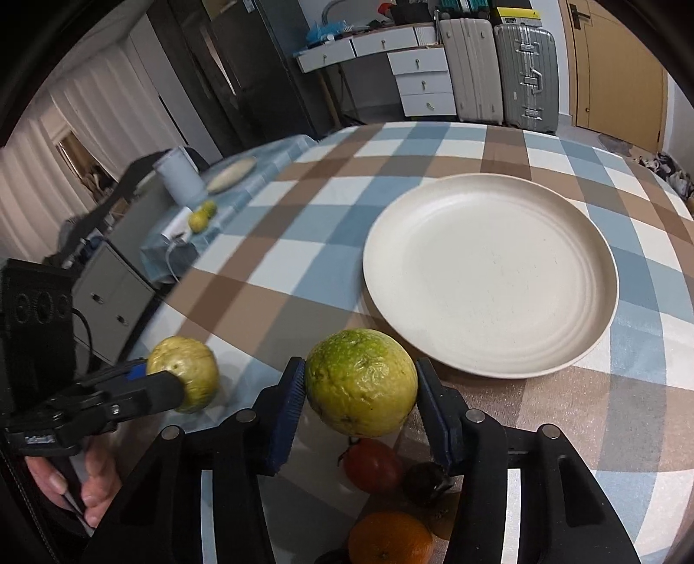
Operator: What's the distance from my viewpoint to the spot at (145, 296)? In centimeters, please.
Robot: I'd say 93.9 cm.
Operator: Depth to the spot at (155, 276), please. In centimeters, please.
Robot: Roughly 87.8 cm from the viewpoint.
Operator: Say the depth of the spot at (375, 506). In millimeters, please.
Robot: It's roughly 118 mm from the lens.
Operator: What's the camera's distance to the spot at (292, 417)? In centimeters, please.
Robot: Looks like 8.6 cm.
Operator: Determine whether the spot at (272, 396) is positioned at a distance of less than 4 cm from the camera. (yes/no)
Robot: no
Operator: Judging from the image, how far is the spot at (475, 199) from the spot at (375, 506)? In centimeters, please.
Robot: I'd say 25.8 cm.
